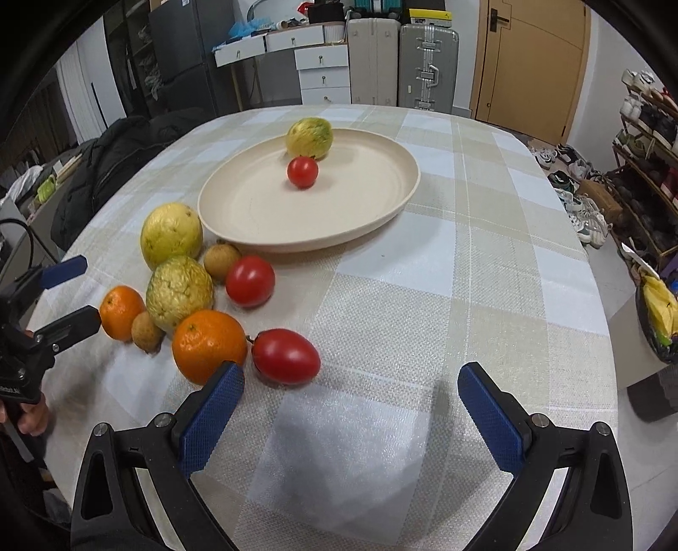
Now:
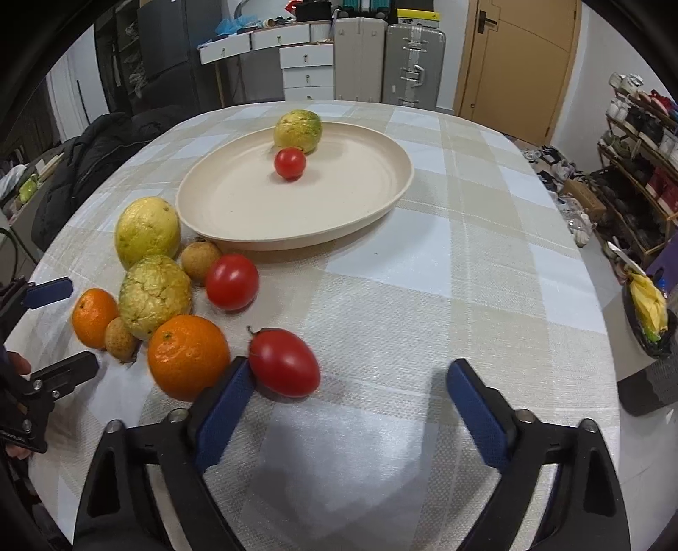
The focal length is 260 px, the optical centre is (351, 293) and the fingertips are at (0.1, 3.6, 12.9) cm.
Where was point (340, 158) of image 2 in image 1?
[351, 163]
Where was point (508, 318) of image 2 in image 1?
[507, 318]
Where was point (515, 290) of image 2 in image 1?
[516, 291]
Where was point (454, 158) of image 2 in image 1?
[463, 161]
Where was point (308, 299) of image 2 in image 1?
[319, 297]
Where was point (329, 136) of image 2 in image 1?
[340, 142]
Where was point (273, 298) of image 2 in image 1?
[287, 296]
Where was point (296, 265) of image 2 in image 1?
[310, 266]
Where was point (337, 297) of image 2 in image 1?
[346, 295]
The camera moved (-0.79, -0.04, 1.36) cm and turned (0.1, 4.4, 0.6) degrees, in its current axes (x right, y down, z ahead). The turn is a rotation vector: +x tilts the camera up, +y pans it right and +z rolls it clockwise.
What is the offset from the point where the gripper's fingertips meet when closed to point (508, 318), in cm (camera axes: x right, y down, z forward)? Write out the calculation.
Same point in image 1: (507, 318)
Lens distortion: significant, but it mostly cancels in the depth
Without the rotation = (507, 318) rotated by (-0.1, -4.4, -0.6) degrees = (481, 316)
Parallax in x = 481 − 508 = -27 px
Pixels from centre = 481 − 351 = 130 px
Depth = (focal length × move right − pixels from centre × move ahead) / parallax = (260 × (-0.79) − 130 × 1.36) / (-27) = (-205.4 − 176.8) / (-27) = -382.2 / (-27) = 14.2 cm
Right of the camera ≈ 9.9 cm
Down from the camera ≈ 1.5 cm
From the fingertips = (right, down, depth) − fingertips = (9.9, 1.5, 14.2) − (0.1, 3.6, 12.9) = (9.8, -2.1, 1.3) cm
Between the fingers? no
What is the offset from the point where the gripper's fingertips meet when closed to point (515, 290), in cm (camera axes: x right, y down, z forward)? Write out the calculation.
Same point in image 1: (516, 291)
Lens distortion: significant, but it mostly cancels in the depth
Without the rotation = (516, 291) rotated by (-0.1, -4.4, -0.6) degrees = (489, 290)
Parallax in x = 489 − 515 = -26 px
Pixels from centre = 489 − 351 = 138 px
Depth = (focal length × move right − pixels from centre × move ahead) / parallax = (260 × (-0.79) − 138 × 1.36) / (-26) = (-205.4 − 187.68) / (-26) = -393.08 / (-26) = 15.1 cm
Right of the camera ≈ 11.1 cm
Down from the camera ≈ -0.2 cm
From the fingertips = (right, down, depth) − fingertips = (11.1, -0.2, 15.1) − (0.1, 3.6, 12.9) = (11.0, -3.8, 2.2) cm
Between the fingers? no
